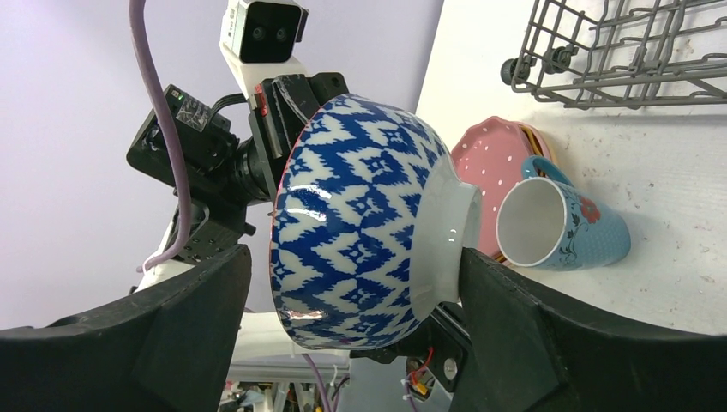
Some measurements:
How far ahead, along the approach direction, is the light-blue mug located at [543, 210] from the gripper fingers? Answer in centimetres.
Looks like 15 cm.
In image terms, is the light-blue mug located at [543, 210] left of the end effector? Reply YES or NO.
NO
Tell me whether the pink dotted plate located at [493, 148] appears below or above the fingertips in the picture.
In the picture, the pink dotted plate located at [493, 148] is above the fingertips.
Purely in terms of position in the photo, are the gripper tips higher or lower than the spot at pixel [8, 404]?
The gripper tips are higher in the photo.
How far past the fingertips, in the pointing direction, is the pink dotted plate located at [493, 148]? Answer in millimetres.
Approximately 286 mm.
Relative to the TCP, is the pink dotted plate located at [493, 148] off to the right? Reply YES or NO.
YES
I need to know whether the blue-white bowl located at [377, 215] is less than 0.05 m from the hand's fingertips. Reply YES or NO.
YES
